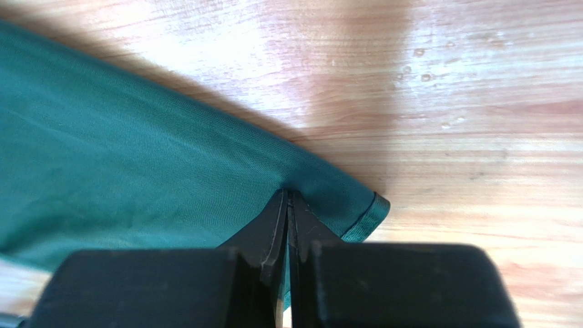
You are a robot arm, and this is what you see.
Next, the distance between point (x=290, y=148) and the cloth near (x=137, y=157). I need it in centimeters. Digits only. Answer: 8.5
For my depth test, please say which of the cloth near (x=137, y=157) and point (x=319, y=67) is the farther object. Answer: cloth near (x=137, y=157)
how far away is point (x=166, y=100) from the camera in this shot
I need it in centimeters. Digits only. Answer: 13.0
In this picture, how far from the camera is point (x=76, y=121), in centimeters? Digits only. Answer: 14.9
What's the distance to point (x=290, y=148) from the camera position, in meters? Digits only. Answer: 0.132
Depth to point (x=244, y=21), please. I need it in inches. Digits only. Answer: 4.2
